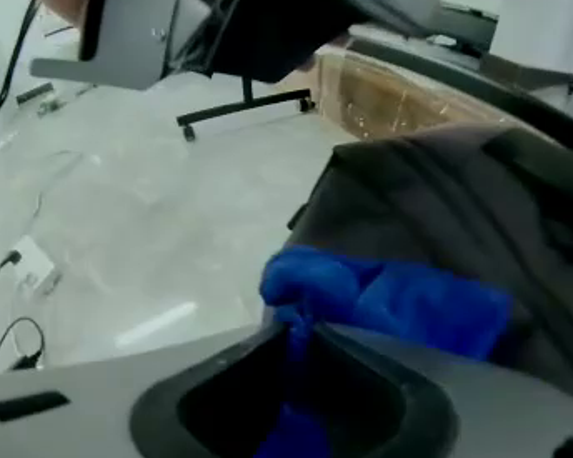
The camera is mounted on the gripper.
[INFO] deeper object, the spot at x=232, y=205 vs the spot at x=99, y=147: spot at x=99, y=147
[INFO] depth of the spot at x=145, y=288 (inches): 19.8
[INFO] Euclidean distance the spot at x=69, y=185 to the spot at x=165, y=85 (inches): 41.3
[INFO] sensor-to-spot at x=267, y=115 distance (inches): 40.2
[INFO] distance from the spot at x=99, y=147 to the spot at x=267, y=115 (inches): 29.7
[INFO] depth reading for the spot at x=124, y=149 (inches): 35.0
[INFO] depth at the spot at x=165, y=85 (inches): 56.3
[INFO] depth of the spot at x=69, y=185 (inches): 29.6
